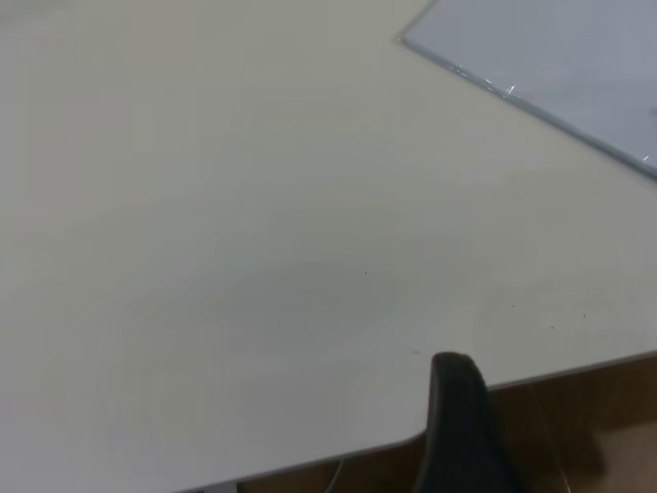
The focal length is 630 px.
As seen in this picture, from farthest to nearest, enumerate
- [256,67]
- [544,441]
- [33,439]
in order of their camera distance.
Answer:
[544,441] > [256,67] > [33,439]

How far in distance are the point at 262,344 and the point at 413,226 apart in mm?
158

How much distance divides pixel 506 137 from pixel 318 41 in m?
0.203

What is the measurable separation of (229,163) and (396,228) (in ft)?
0.526

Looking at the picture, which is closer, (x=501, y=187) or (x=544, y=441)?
(x=501, y=187)

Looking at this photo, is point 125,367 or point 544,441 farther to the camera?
point 544,441

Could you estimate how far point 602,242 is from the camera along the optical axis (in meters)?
0.509

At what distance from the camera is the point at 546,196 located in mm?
529

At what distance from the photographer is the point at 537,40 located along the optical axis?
595 mm

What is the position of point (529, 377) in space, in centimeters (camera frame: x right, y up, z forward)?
(14.3, -9.1, 46.7)

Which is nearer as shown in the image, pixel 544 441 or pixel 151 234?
pixel 151 234

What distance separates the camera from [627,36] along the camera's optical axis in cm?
59.1

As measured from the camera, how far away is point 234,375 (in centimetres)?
47.6

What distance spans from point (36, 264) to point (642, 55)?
1.844 feet

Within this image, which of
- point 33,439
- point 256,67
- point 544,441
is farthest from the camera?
point 544,441

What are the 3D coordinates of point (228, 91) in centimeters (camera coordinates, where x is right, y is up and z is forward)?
(-10.0, 15.2, 59.1)

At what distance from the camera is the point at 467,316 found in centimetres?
48.7

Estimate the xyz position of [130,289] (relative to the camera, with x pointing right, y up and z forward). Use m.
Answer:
(-0.165, -0.028, 0.510)

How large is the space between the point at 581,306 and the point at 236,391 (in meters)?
0.271

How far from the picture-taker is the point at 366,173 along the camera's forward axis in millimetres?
547

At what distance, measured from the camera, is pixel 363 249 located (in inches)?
20.34

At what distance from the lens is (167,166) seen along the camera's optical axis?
1.834ft

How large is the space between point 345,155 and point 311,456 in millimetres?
256
